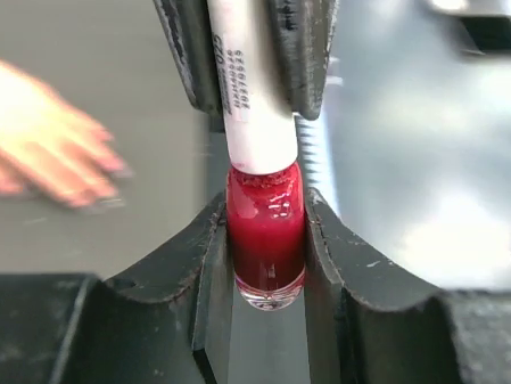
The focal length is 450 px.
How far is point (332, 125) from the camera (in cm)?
49.2
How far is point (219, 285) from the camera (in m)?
0.097
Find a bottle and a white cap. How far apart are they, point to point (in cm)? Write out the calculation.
Bottle: pixel (265, 206), depth ~ 10.4 cm
White cap: pixel (257, 113), depth ~ 9.3 cm
Gap across the image ~ 2.1 cm
Depth gap = 10.4 - 9.3 = 1.1 cm
Distance = sqrt(gap across the image**2 + depth gap**2) = sqrt(2.1**2 + 1.1**2) = 2.4 cm
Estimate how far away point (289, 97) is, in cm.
9.3
